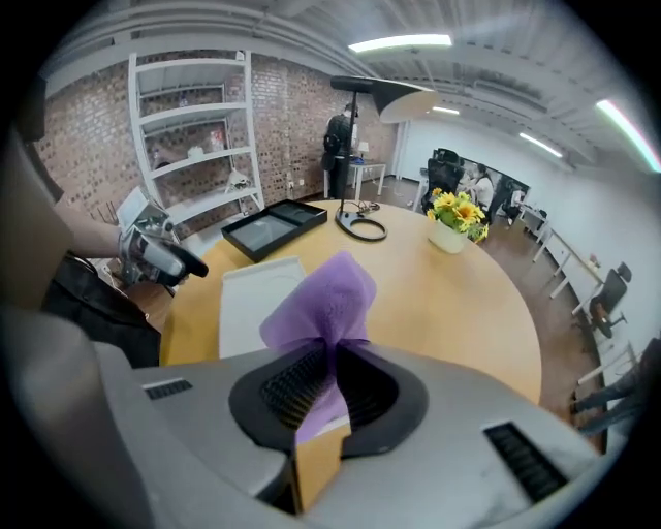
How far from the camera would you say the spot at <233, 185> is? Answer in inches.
About 54.2 inches
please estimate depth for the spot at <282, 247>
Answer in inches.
About 17.0 inches
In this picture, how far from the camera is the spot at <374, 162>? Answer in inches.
About 111.7 inches
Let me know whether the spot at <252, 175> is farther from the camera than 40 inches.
Yes
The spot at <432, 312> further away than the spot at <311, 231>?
No
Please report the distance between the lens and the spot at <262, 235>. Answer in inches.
About 18.7 inches
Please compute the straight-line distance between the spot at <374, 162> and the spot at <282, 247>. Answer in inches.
About 129.5 inches
